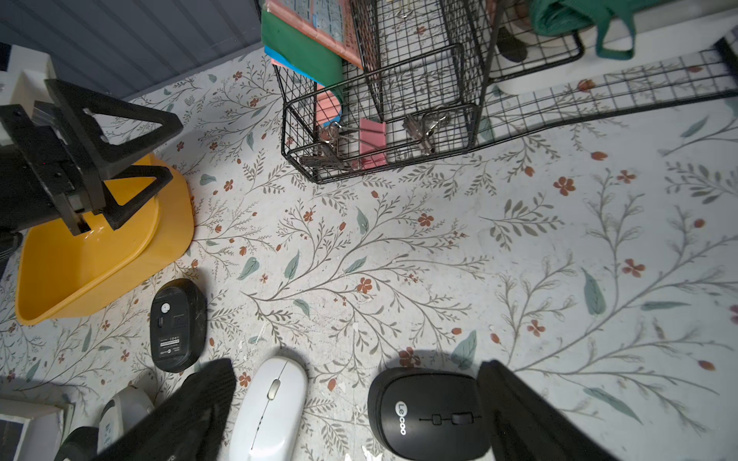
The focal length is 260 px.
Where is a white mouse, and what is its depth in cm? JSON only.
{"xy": [271, 407], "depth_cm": 24.6}
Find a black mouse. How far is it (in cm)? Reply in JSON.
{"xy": [429, 410], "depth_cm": 20.3}
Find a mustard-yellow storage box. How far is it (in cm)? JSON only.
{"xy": [100, 260], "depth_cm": 41.4}
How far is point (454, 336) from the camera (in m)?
0.237
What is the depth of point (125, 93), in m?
0.546
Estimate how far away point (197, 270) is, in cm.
34.9
